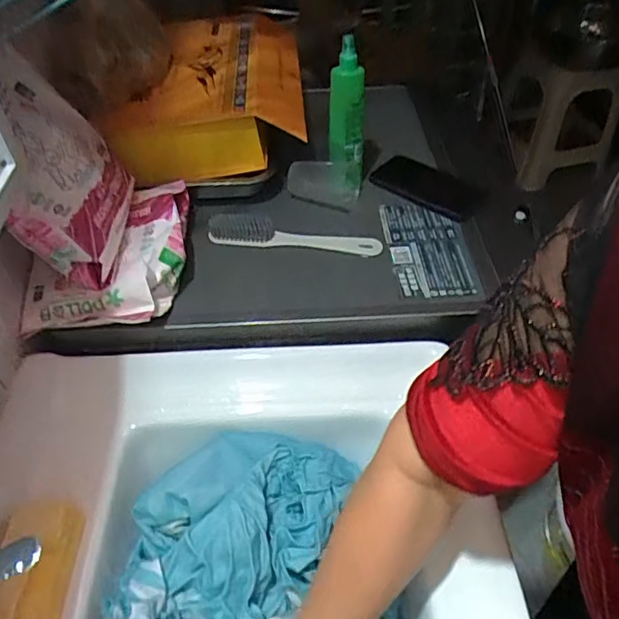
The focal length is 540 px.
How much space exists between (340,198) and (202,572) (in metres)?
0.509

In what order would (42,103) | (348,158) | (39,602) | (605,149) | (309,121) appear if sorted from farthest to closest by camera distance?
(605,149), (309,121), (348,158), (42,103), (39,602)

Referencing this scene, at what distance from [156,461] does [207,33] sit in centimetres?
68.3

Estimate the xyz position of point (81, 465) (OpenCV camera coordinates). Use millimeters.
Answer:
(-244, 166, 578)

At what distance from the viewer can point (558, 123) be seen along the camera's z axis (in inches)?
84.38

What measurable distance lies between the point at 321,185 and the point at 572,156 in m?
1.914

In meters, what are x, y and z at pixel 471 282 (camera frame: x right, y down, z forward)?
(0.198, -0.032, 0.663)

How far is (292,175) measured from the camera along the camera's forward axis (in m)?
0.778

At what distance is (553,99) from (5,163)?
2127 mm

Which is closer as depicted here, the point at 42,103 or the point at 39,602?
the point at 39,602

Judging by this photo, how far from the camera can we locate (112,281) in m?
0.597

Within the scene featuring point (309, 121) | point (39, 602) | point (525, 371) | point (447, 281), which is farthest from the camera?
point (309, 121)

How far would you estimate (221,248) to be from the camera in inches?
27.90

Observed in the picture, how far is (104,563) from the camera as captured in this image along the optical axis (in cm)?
54.8

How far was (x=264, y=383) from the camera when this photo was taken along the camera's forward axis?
0.615m

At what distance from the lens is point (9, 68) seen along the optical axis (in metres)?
0.561

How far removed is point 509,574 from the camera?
1.497ft

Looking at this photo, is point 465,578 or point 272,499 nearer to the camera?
point 465,578

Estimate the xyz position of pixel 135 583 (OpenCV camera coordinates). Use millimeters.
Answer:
(-155, 245, 485)

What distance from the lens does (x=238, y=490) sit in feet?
1.760

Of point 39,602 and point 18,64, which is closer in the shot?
point 39,602

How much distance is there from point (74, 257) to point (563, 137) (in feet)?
7.103

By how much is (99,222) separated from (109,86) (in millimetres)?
253
